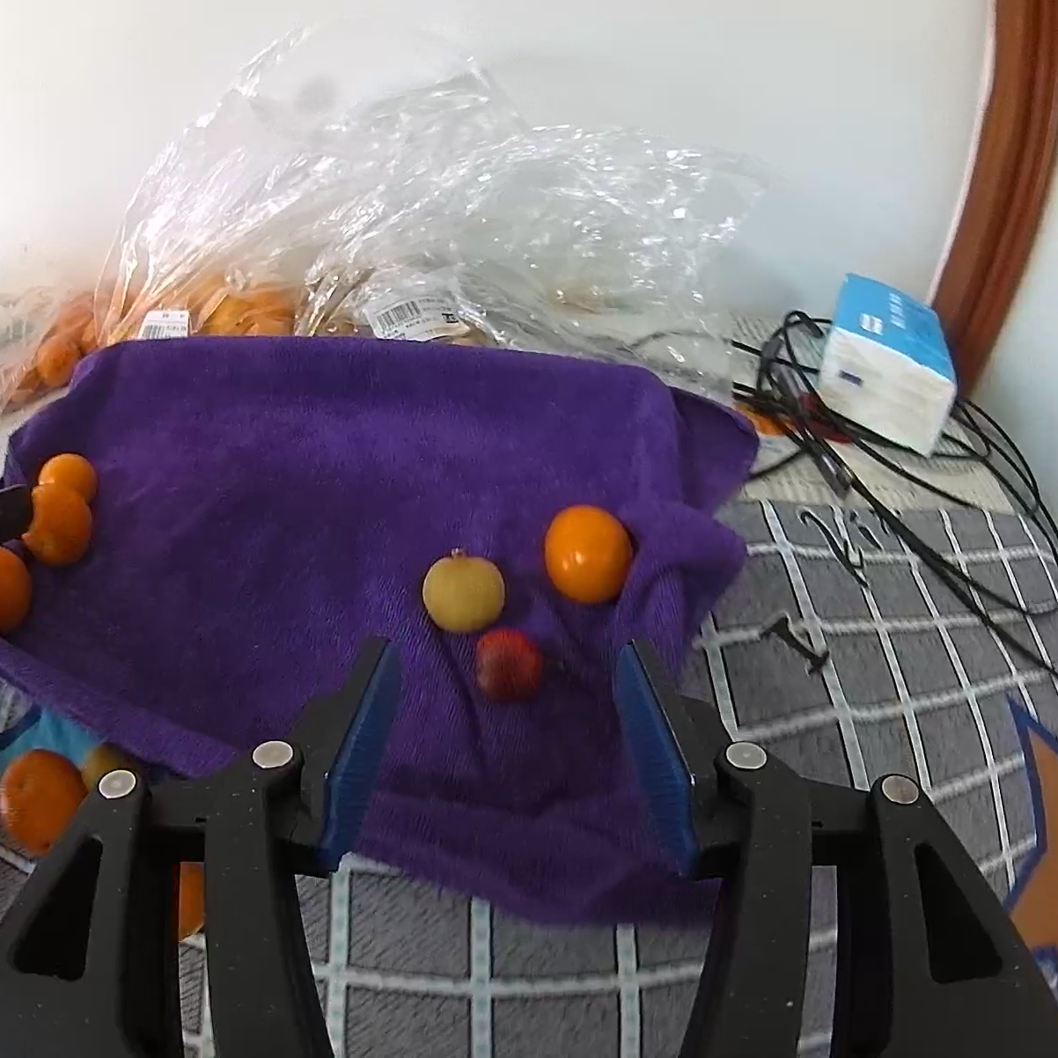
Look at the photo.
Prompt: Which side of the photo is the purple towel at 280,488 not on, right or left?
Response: right

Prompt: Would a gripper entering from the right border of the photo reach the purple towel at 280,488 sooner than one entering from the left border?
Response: no

